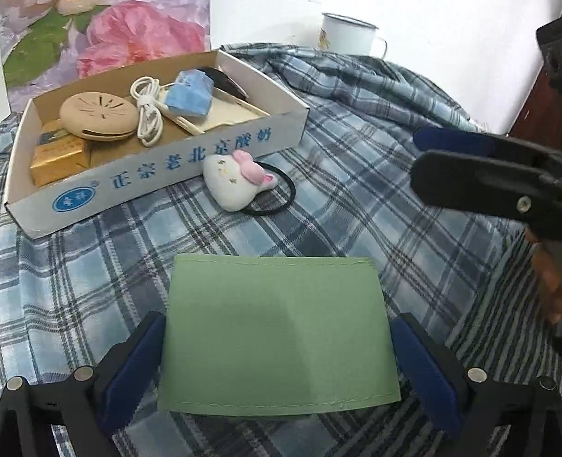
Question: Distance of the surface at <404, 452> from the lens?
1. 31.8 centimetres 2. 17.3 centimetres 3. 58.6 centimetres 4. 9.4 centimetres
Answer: 4

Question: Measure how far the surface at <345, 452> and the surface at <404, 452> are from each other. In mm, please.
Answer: 30 millimetres.

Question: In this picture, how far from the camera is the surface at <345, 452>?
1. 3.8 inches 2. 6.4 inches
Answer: 1

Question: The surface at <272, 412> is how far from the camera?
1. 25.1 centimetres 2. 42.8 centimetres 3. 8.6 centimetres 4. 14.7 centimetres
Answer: 3

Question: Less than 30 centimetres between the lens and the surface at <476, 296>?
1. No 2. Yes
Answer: 2

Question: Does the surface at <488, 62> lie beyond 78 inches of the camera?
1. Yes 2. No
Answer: 2

